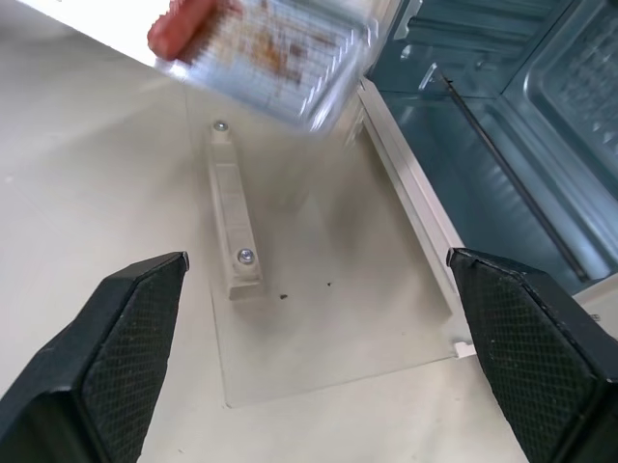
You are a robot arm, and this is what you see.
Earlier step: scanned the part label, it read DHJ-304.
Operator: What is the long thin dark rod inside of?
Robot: the open blue-grey compartment
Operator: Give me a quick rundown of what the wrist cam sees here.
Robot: The view is of a pale panel with a bar-shaped handle held on by two screws, next to an open blue-grey compartment with a dark rod in it. A blurry clear tray with something red by it is at the top. Two dark gripper fingers come in from the lower left and right.
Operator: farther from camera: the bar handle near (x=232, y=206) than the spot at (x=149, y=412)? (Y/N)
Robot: Y
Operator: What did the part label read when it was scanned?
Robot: DHJ-304
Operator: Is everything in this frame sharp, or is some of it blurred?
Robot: The top part of the frame is blurred, while the middle is fairly sharp.
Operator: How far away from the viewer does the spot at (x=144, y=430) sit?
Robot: 7.2 cm
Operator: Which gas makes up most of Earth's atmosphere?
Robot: nitrogen
